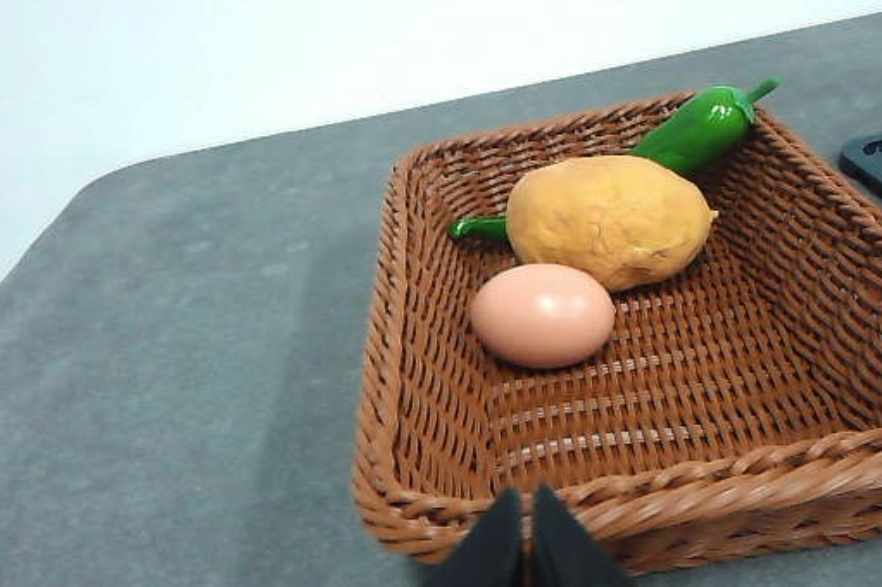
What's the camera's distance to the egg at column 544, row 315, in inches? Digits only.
12.2

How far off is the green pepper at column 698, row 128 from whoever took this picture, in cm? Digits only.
38.7

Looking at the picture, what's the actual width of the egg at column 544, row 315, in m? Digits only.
0.059

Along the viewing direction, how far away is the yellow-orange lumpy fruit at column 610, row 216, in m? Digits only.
0.339

